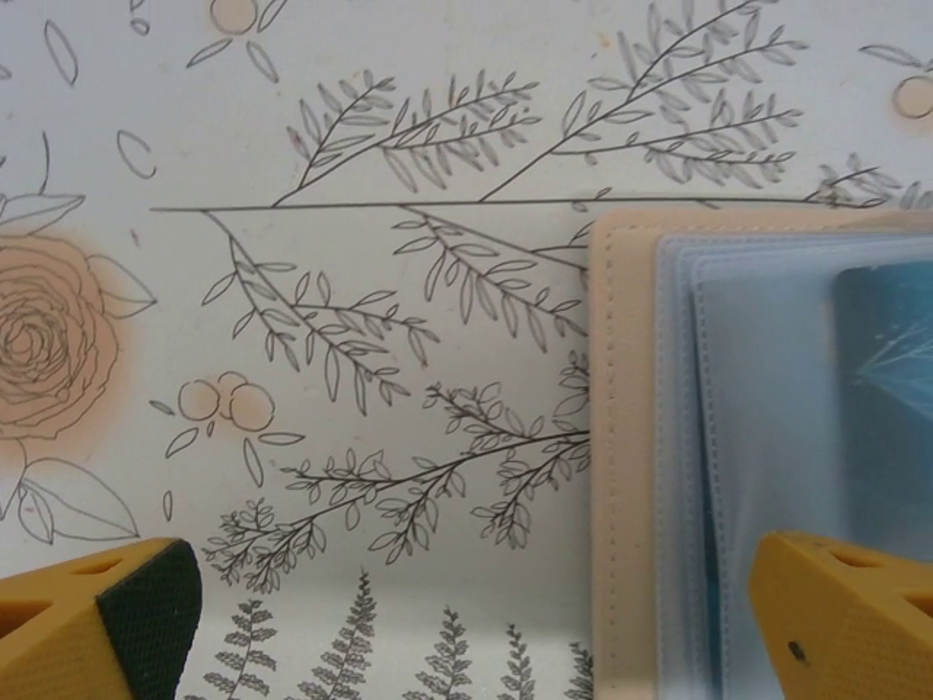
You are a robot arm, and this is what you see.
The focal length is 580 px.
how should u move the fingers to reach the teal card at <882, 379> (side, height, depth)
Report lengths in m. -> 0.074 metres right, 0.023 metres up and 0.021 metres forward
